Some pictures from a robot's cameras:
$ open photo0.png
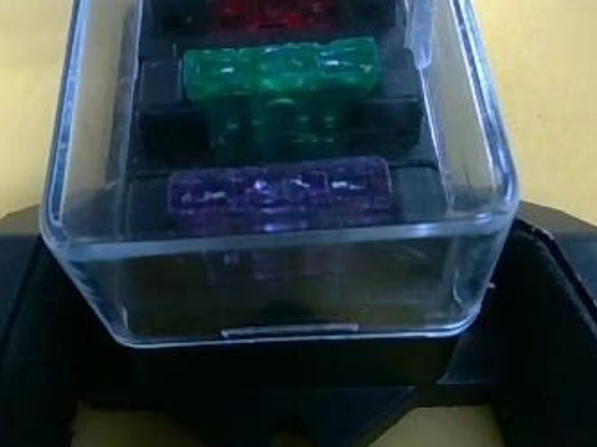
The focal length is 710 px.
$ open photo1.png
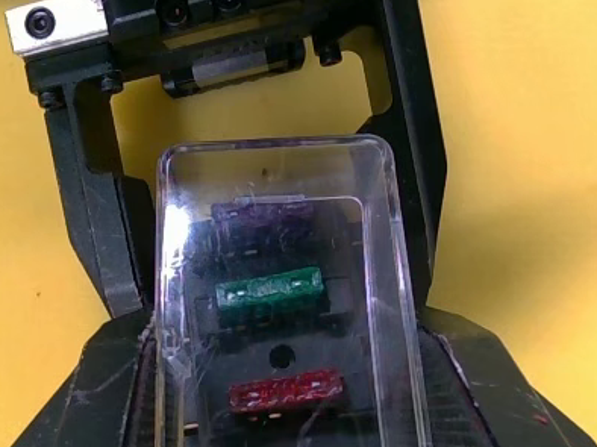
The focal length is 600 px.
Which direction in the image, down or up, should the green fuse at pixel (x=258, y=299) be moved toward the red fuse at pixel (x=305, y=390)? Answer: Down
